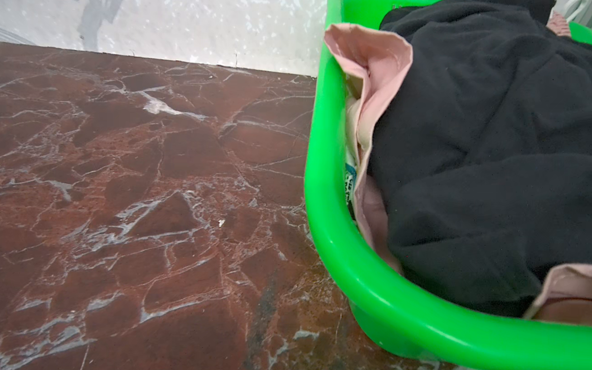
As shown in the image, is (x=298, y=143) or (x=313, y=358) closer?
(x=313, y=358)

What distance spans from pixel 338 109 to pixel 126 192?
7.05 inches

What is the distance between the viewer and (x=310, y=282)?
0.196 metres

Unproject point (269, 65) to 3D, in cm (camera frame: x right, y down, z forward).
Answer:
(-3.5, -15.1, 44.0)

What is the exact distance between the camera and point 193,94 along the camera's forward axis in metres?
0.352

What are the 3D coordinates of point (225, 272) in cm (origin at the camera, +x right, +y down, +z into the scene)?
(-4.5, 5.4, 19.9)

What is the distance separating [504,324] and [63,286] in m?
0.226

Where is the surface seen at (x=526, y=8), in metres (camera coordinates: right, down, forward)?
(0.194, -0.137, 0.251)

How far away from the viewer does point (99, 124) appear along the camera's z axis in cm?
30.3

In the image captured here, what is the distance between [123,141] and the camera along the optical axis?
28.8cm

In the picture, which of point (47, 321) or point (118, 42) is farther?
point (118, 42)

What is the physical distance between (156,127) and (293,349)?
0.766ft

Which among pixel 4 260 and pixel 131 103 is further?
pixel 131 103

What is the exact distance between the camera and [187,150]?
0.284 meters

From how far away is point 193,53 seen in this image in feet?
1.431

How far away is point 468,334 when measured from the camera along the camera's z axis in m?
0.080

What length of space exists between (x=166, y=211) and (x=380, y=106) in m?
0.168

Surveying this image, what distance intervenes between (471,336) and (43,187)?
29.0 centimetres

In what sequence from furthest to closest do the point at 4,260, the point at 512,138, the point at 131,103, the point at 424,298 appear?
1. the point at 131,103
2. the point at 4,260
3. the point at 512,138
4. the point at 424,298

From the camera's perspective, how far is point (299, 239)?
0.220 meters

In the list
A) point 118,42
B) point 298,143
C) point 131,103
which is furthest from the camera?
point 118,42

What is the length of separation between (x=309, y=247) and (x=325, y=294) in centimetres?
3.6

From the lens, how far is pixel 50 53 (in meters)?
0.394
